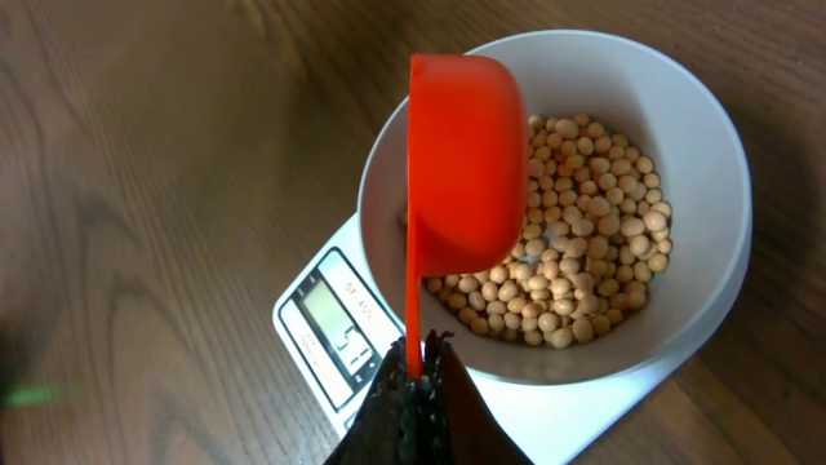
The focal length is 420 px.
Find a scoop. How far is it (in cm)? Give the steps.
Location: (466, 123)
Edge pixels: (408, 216), (522, 217)
Apparent size = √((522 − 408)² + (217 − 216)²) = 114 px
Actual size ≈ 2.9 cm
Depth = focal length × actual size ÷ apparent size = 420 × 2.9 ÷ 114 = 10.7 cm
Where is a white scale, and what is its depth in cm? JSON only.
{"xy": [337, 323], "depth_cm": 22.2}
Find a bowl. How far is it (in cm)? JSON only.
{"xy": [591, 72], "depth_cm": 15.1}
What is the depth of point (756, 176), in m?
0.186
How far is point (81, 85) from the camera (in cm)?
42.8
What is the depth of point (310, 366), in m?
0.225
